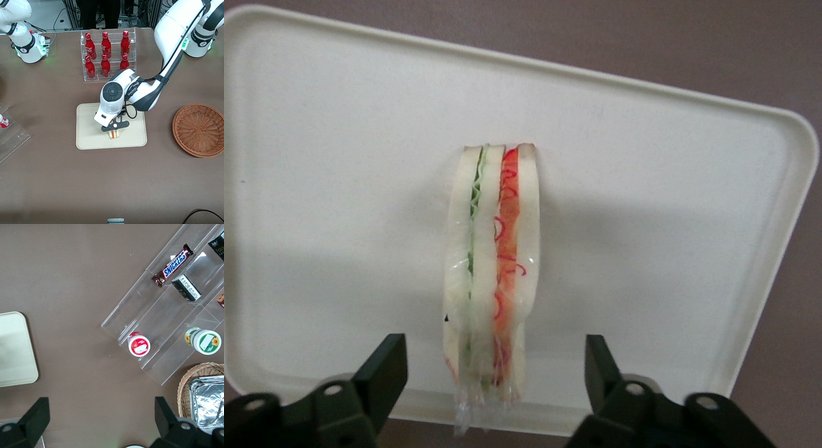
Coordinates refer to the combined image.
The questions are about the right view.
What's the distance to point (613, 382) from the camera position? Approximately 11.4 centimetres
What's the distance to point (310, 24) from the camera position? Approximately 21.0 centimetres
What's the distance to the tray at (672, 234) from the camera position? Approximately 25.6 centimetres
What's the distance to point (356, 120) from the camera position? Approximately 22.7 centimetres
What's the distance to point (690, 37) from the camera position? Approximately 22.2 centimetres
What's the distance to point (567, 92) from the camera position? Approximately 22.7 centimetres
